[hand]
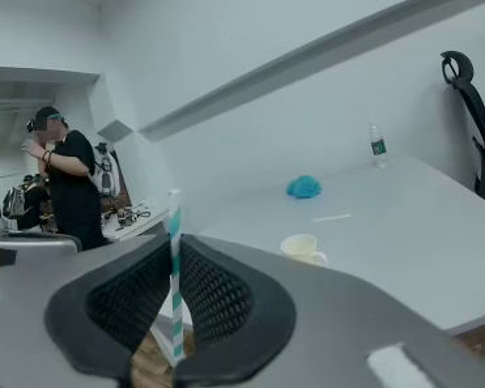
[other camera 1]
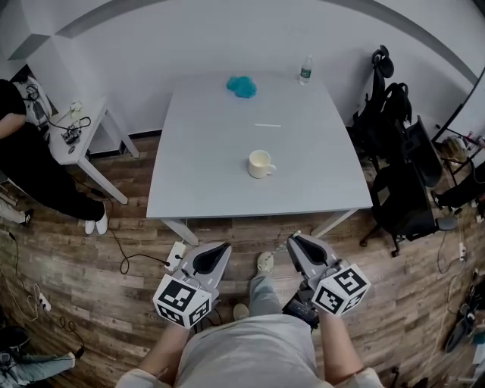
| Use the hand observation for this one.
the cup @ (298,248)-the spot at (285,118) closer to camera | the cup @ (298,248) |
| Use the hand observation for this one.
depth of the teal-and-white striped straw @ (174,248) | 11 centimetres |
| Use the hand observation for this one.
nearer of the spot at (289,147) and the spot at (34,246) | the spot at (34,246) |
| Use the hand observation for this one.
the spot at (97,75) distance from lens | 124 centimetres |
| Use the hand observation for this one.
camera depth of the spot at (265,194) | 123 centimetres |
